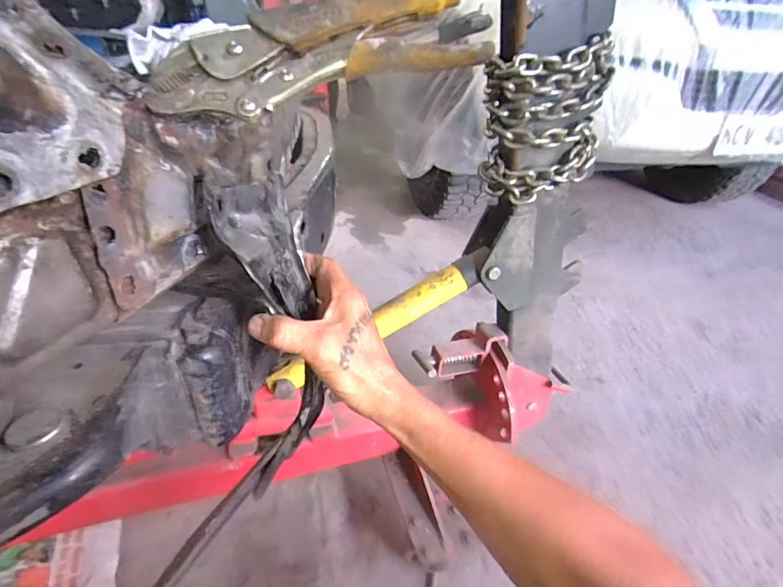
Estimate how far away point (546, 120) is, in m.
0.664
